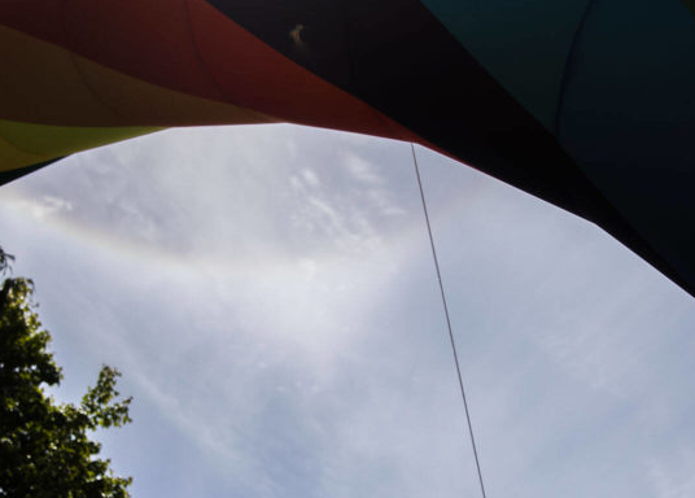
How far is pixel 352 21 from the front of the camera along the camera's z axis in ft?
6.56

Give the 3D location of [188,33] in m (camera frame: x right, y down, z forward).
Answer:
(-0.54, -0.74, 2.65)

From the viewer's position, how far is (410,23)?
181cm

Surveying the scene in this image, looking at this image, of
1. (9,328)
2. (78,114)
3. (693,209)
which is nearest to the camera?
(693,209)

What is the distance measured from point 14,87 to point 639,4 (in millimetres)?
2724

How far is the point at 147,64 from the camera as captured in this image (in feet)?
9.52

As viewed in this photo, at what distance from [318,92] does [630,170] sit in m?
1.18

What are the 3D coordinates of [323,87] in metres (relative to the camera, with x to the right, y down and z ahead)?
(-0.06, -0.48, 2.23)

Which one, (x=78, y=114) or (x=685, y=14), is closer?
(x=685, y=14)

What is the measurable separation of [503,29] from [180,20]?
57.1 inches

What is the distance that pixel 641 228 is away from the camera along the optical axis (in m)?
1.39

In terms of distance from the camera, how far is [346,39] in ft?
6.62

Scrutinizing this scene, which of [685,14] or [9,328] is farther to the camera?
[9,328]

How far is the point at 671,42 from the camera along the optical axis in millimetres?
1323

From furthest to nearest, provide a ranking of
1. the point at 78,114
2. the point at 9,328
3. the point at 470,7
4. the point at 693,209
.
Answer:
the point at 9,328, the point at 78,114, the point at 470,7, the point at 693,209

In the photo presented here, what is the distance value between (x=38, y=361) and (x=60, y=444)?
158 cm

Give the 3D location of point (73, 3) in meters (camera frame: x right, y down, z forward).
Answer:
(-1.05, -0.94, 3.04)

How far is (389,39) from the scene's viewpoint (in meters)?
1.88

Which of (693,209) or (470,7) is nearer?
(693,209)

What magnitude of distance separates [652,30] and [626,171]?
0.88 ft

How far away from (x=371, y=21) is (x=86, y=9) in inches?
60.8

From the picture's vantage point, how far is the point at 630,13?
1396mm

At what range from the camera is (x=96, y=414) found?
1346 centimetres
